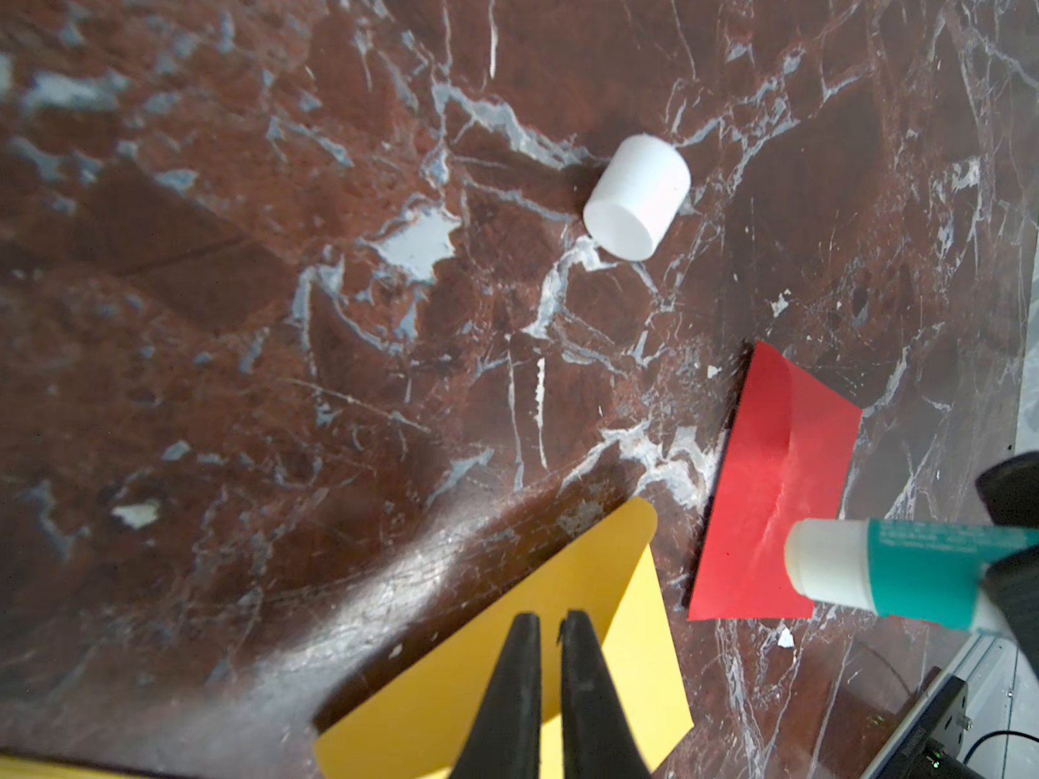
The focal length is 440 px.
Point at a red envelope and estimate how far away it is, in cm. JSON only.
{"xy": [774, 472], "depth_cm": 19.3}
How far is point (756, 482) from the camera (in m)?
0.188
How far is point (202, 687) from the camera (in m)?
0.094
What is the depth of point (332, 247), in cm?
9.9
